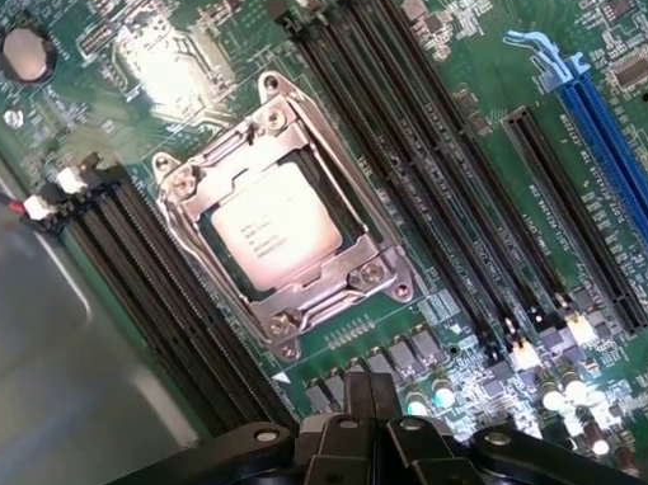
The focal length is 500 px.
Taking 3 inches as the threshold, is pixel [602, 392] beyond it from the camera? Yep
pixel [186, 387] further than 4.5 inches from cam Yep
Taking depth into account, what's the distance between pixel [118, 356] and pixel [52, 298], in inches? 1.5 inches
